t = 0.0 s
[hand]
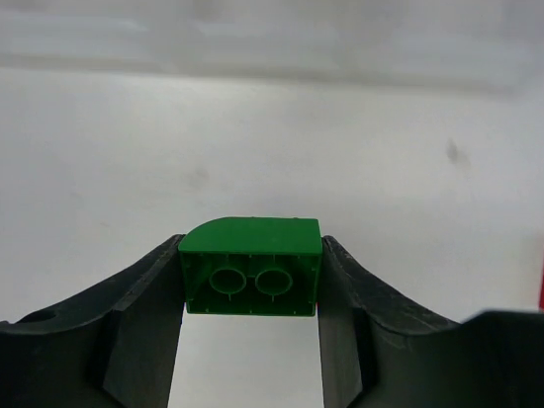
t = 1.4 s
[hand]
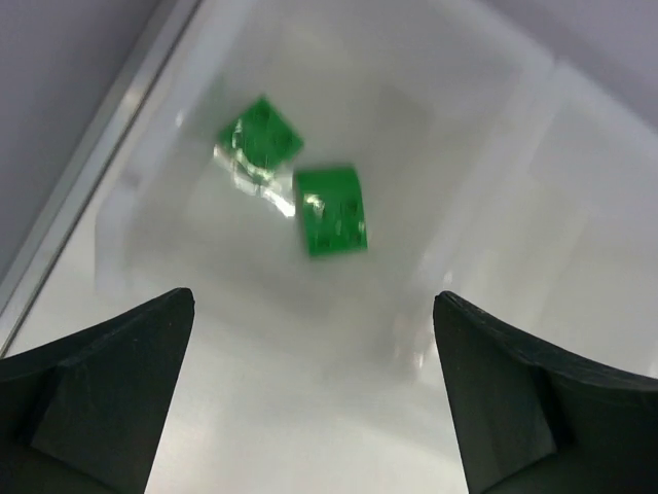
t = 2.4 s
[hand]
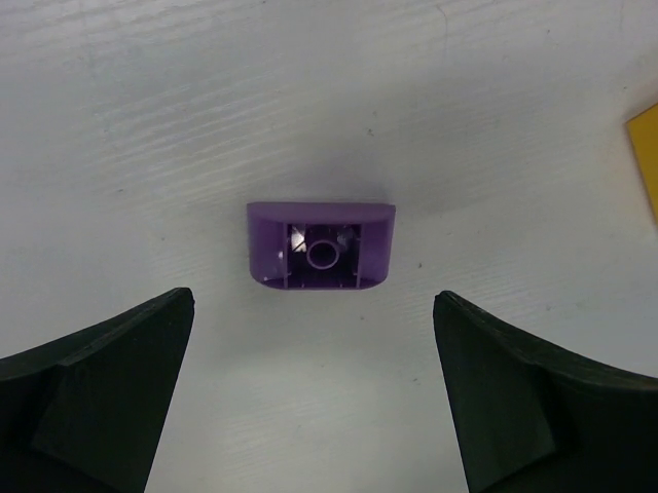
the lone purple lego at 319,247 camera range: 162 millimeters
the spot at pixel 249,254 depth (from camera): 170 millimeters
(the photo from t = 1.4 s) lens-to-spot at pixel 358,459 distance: 241 millimeters
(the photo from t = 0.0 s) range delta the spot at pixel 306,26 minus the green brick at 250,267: 147 millimeters
